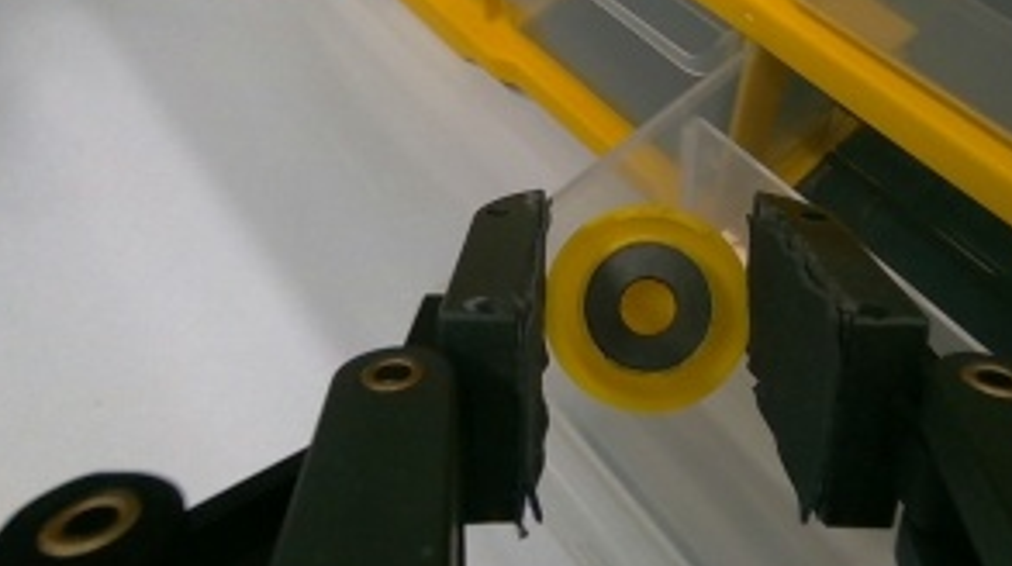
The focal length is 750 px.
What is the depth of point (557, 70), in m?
0.28
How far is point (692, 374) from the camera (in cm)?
8.8
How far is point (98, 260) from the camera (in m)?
0.28
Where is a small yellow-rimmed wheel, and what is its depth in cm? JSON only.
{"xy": [647, 277], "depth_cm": 8.9}
